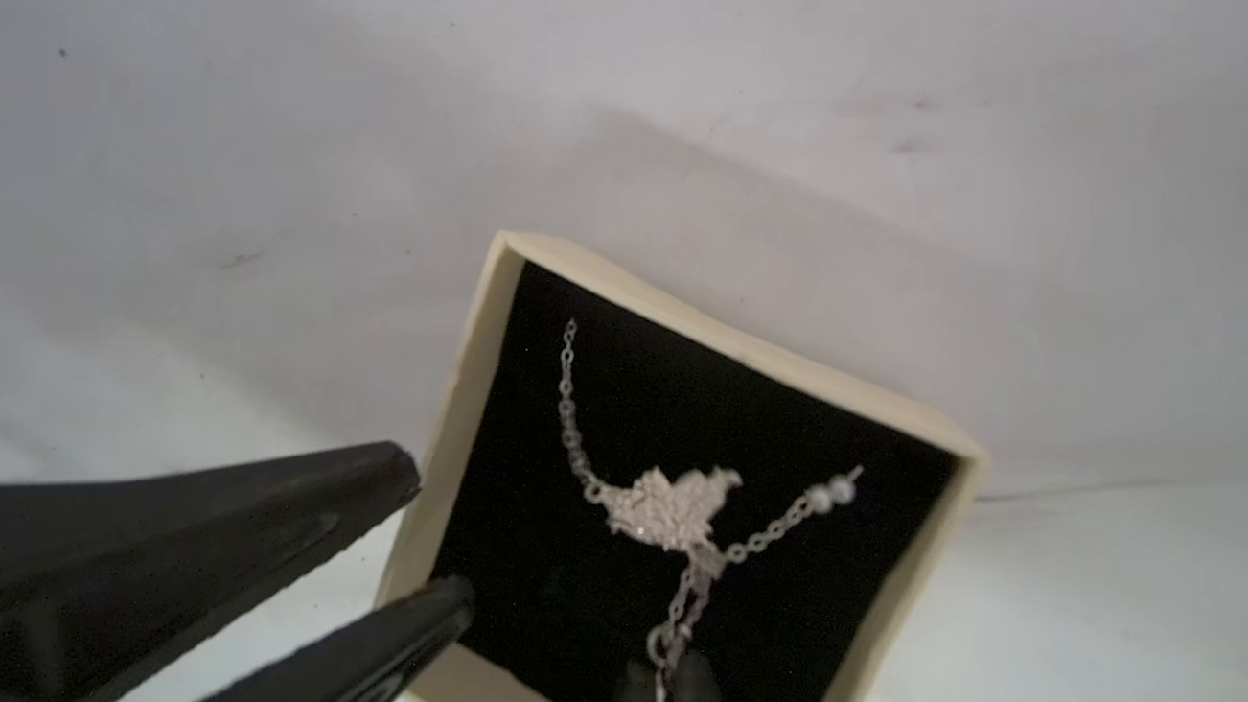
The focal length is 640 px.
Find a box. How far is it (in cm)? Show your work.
Location: (775, 424)
Edges: (428, 453), (879, 660)
Span in pixels = sqrt((879 - 428)**2 + (660 - 453)**2) = 496 px
Actual span ~ 9.8 cm
Distance = focal length * actual span / span in pixels = 640 * 9.8 / 496 = 12.6 cm
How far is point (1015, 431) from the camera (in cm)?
13.1
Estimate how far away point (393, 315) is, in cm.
16.0
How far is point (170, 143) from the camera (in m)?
0.170
